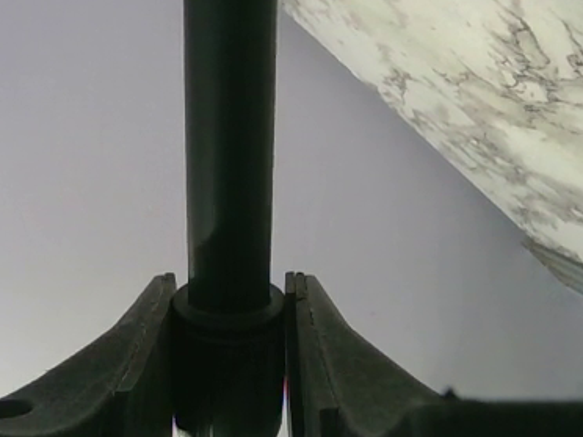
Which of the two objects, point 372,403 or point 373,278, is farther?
point 373,278

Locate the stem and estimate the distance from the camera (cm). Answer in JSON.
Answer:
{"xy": [229, 111], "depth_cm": 10.7}

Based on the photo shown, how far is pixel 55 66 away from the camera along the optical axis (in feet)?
2.15

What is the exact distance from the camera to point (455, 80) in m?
0.35

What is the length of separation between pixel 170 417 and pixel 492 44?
21.6cm

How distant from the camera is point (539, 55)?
0.763ft

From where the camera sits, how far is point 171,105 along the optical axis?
0.66m

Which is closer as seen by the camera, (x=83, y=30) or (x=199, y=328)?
(x=199, y=328)

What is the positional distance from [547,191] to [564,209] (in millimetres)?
17

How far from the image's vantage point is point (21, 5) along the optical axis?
0.65 meters

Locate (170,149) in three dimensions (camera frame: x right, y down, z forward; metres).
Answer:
(-0.133, -0.076, 0.668)

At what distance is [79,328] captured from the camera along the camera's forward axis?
700 millimetres

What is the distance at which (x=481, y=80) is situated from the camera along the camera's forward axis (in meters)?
0.31

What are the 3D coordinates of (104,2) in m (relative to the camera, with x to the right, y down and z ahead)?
(-0.201, -0.232, 0.646)

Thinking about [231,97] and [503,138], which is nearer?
[231,97]

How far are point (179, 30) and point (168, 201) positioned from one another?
0.18 meters

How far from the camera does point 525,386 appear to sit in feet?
2.34

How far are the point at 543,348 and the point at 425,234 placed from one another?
191mm
